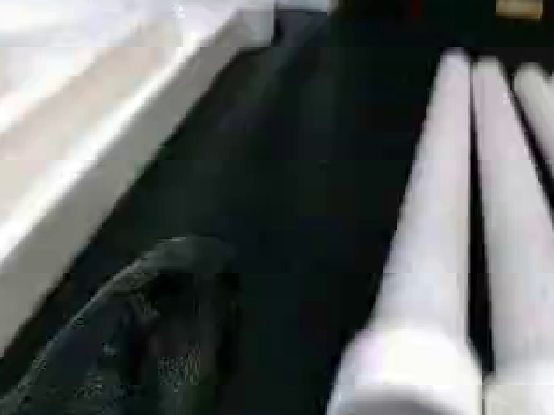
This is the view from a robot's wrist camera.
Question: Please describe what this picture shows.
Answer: A blurry close view shows long white cylindrical pieces on the right, a white object with a raised edge on the left, and a dark textured shape at the lower left, all against a black background.

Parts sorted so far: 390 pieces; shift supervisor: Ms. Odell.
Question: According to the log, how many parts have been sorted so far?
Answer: 390 pieces

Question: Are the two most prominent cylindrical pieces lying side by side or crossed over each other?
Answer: They are lying side by side.

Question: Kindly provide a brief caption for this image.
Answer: White cylinders against a black background

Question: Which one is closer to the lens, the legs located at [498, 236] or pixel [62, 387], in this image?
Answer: pixel [62, 387]

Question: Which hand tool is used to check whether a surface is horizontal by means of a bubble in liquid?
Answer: A spirit level

